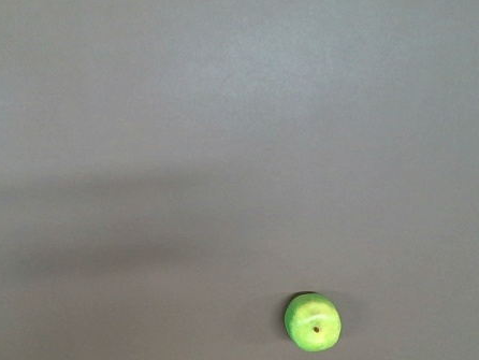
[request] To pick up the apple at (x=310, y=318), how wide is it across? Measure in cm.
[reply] About 7.8 centimeters.
